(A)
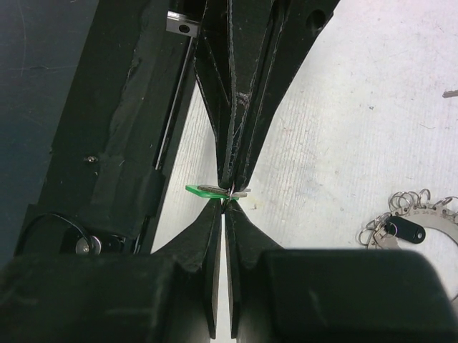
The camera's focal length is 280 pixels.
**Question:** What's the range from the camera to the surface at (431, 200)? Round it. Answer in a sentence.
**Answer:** The surface at (431, 200) sits about 13 inches away.

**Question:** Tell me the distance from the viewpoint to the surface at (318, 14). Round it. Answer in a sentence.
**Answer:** I'd estimate 4 inches.

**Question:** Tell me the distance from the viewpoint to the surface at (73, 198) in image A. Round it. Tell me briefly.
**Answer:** Looks like 13 inches.

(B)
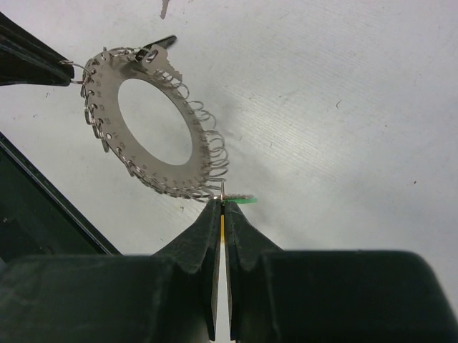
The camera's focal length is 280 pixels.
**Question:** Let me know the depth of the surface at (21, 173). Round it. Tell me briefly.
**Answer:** Around 18 inches.

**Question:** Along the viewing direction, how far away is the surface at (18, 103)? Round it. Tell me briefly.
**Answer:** Around 19 inches.

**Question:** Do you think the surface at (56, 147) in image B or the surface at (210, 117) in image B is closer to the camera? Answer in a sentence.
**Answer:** I'd say the surface at (210, 117) in image B.

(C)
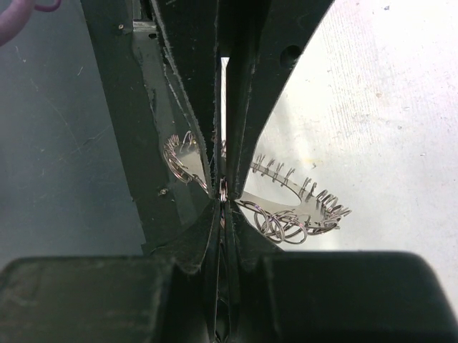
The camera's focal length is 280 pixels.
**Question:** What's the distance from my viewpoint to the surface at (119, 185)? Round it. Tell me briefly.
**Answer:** Roughly 17 inches.

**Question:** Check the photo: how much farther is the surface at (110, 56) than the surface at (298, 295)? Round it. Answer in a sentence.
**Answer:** The surface at (110, 56) sits 15 inches further back.

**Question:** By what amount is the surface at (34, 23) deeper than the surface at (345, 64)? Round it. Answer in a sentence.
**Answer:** I'd say 5 inches.

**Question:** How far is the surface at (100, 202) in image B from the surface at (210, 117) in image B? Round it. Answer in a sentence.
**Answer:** They're about 8 inches apart.

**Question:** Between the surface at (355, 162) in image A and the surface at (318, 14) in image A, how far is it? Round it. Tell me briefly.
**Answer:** Around 10 inches.

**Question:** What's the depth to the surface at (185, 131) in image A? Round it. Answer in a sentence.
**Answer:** Its depth is about 14 inches.

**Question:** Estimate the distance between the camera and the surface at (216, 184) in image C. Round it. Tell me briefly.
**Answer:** 6 inches or so.

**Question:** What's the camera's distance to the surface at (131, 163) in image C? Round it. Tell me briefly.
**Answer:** Roughly 16 inches.

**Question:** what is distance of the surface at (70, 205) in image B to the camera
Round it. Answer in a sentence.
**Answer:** It's roughly 17 inches from the lens.

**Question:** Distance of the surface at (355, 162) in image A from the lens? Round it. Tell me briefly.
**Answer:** Estimated at 13 inches.

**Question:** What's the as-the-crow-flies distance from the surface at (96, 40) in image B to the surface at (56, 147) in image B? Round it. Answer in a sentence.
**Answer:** That's roughly 7 inches.

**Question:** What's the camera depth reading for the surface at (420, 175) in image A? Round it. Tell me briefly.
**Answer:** About 13 inches from the camera.

